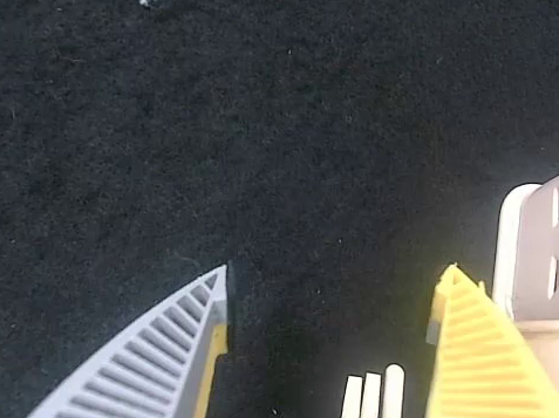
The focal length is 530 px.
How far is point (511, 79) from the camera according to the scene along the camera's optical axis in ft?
0.767

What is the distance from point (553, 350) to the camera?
0.464ft

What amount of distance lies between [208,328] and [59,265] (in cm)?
7.5

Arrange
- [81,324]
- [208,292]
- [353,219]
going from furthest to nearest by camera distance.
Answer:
[353,219]
[81,324]
[208,292]

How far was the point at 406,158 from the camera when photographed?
0.207 meters

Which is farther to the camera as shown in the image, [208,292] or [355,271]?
[355,271]

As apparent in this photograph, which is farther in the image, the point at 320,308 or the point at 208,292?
the point at 320,308

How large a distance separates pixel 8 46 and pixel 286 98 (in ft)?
0.320

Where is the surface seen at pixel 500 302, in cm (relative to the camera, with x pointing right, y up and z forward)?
(7.7, -3.3, 18.5)

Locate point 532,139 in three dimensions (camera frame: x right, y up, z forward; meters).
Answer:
(0.107, 0.029, 0.225)

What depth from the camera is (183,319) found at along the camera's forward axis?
0.110 meters

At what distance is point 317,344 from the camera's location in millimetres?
175

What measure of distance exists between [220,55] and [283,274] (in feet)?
0.285

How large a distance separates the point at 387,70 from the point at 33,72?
13.3 cm

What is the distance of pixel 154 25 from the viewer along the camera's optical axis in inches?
7.88

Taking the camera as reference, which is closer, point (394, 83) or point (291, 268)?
point (291, 268)

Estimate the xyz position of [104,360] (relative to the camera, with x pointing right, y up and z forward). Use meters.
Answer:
(-0.031, -0.027, 0.096)

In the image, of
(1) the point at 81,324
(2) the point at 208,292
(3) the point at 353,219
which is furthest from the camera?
(3) the point at 353,219

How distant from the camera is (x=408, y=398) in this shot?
176mm

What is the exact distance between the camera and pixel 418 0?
0.237m

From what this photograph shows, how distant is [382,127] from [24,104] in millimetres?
129

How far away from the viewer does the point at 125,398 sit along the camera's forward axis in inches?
3.51
